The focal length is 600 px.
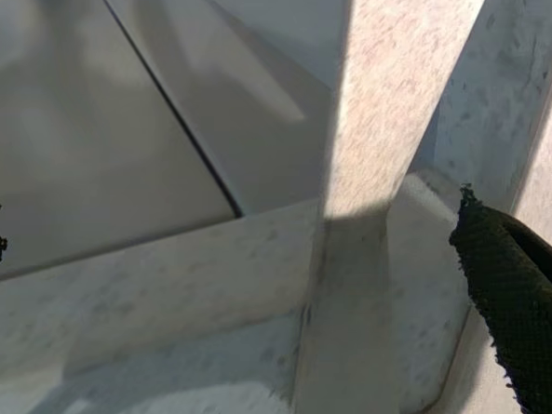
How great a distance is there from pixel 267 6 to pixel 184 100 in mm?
85

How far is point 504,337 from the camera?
0.362 feet

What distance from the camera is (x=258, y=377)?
150 millimetres

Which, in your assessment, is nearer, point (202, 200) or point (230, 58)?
point (202, 200)

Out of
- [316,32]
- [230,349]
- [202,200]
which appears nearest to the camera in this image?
[230,349]

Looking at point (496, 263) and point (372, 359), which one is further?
point (372, 359)

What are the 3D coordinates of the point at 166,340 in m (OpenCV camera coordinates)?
(-0.026, 0.031, 0.134)

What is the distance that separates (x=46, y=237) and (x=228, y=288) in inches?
3.94

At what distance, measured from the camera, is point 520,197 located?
156 millimetres

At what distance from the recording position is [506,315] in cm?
11.0

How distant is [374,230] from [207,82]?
0.20m

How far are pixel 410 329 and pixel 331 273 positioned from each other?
0.109 feet

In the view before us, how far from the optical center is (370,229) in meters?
0.14

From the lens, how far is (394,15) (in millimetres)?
120

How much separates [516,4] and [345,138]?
0.171ft

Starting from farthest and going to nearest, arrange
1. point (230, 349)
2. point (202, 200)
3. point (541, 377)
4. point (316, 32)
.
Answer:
point (316, 32) → point (202, 200) → point (230, 349) → point (541, 377)

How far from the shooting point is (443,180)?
181 millimetres

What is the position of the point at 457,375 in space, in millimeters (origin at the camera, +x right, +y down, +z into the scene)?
(51, 49, 179)

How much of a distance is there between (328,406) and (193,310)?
5.1 centimetres

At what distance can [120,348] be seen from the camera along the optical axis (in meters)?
0.13

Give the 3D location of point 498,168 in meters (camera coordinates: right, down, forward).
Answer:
(0.054, -0.009, 0.161)

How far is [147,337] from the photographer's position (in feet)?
0.44

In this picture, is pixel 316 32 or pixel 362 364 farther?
pixel 316 32
